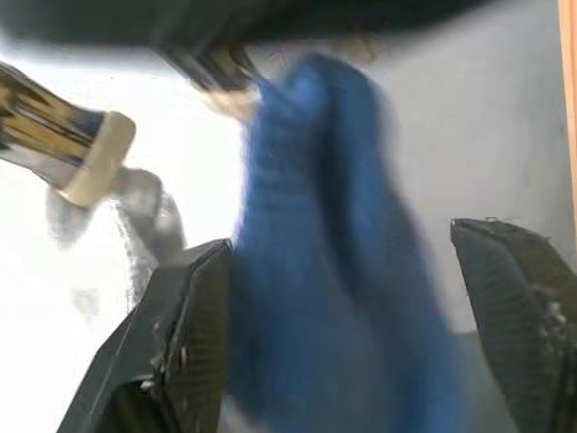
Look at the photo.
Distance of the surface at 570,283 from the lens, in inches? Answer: 2.8 inches
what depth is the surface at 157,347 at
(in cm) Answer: 6.9 centimetres
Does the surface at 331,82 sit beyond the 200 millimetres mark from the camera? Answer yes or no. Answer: no
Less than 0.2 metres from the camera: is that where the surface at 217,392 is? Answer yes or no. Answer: yes
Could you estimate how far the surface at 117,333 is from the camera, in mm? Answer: 72 millimetres
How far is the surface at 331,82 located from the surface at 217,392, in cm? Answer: 6.9 centimetres
